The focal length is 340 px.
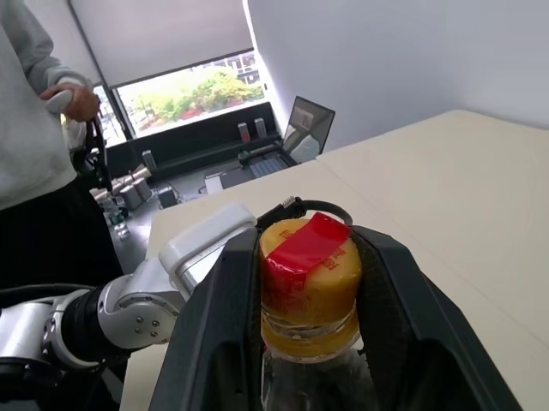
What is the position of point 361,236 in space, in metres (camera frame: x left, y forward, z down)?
(-0.024, 0.087, 0.008)

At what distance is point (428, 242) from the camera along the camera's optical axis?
1.436ft

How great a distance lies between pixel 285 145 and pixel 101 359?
3.334 feet

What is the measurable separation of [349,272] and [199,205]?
0.699 meters

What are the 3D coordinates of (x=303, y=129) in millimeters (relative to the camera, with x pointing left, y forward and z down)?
(-108, 1070, -242)

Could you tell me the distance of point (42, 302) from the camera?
0.284 meters

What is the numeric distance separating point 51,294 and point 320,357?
327 millimetres

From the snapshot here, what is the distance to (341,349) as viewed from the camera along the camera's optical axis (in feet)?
0.303

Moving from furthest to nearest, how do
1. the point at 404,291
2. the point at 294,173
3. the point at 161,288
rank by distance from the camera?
1. the point at 294,173
2. the point at 161,288
3. the point at 404,291

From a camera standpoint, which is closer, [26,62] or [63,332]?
[63,332]

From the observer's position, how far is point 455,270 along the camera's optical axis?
1.268 ft

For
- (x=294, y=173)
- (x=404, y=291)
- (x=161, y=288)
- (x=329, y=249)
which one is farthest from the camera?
(x=294, y=173)

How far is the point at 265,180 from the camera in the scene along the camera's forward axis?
30.44 inches

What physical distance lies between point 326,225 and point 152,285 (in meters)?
0.189

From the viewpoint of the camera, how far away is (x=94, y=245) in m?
0.890

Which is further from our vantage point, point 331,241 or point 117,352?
point 117,352

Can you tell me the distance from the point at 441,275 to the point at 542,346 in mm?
112

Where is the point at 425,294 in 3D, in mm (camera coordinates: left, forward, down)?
(-30, 65, 17)

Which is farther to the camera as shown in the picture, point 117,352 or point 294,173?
point 294,173

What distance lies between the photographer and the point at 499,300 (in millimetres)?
337

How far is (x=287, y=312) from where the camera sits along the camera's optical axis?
0.271 feet

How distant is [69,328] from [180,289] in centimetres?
17.4

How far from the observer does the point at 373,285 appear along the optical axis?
0.076 metres
